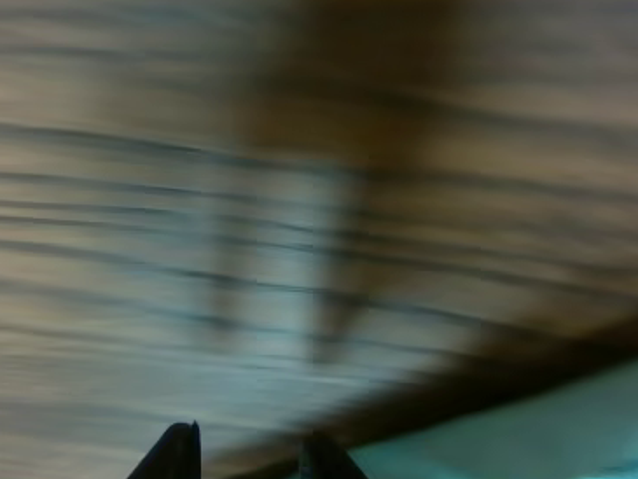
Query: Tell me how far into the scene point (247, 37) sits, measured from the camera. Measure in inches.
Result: ~2.9in
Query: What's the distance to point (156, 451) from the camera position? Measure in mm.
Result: ~79mm
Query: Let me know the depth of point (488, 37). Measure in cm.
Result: ~7.4cm
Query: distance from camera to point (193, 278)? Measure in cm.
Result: ~9.5cm
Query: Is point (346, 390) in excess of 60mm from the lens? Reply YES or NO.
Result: YES
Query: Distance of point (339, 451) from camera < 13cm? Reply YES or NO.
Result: YES
